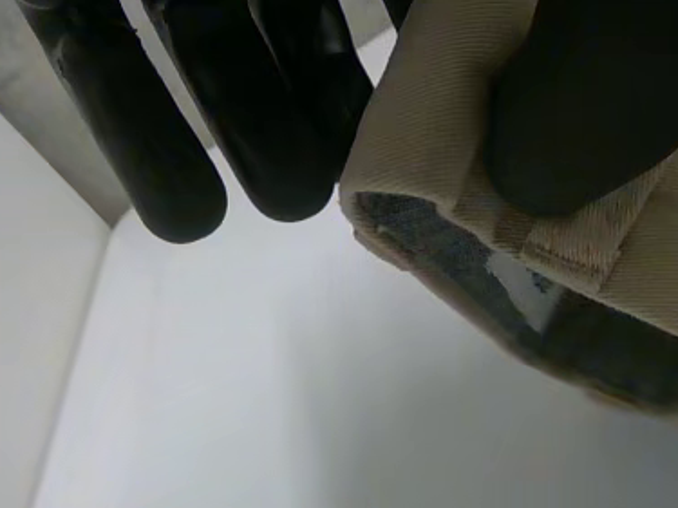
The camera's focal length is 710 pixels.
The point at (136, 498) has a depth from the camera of 32 centimetres.
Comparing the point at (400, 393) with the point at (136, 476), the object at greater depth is the point at (136, 476).
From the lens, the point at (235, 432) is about 31 centimetres away.
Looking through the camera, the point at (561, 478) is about 21 centimetres away.
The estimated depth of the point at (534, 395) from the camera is 24 centimetres.
